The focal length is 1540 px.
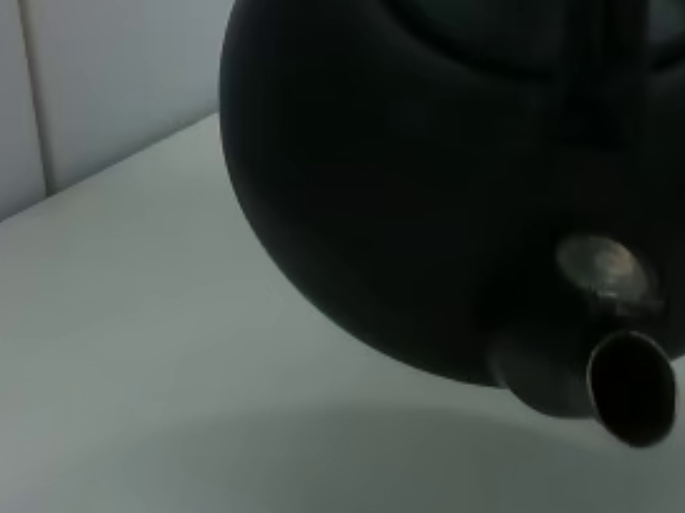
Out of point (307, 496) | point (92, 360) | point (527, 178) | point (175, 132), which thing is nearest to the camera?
point (527, 178)

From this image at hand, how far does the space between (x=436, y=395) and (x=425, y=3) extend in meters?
0.165

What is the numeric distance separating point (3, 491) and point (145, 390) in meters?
0.058

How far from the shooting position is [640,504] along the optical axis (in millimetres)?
351

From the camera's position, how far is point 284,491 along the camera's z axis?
0.364 metres

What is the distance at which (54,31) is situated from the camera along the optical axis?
21.75 inches

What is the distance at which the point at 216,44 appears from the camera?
0.636 metres

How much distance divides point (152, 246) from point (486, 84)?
275 millimetres

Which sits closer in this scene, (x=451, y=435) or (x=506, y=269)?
(x=506, y=269)

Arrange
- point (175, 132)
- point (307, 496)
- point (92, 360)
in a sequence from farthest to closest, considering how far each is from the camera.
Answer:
1. point (175, 132)
2. point (92, 360)
3. point (307, 496)

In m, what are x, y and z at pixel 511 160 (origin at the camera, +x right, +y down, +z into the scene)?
(0.027, -0.015, 0.251)

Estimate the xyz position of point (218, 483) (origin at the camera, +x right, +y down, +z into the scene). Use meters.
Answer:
(-0.030, 0.055, 0.369)

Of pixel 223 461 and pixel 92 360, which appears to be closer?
pixel 223 461

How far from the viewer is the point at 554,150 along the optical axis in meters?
0.250

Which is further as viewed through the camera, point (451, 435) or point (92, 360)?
point (92, 360)

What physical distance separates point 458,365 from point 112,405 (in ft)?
0.531

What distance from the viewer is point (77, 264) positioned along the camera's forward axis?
0.503 m

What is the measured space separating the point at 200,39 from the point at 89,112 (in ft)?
0.231

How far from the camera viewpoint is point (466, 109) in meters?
0.254

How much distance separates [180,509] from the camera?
0.360m

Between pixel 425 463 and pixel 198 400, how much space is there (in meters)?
0.071

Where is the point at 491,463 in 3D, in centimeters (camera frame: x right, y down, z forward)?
(3.6, 5.0, 37.0)

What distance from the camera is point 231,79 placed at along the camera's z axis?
0.286 metres
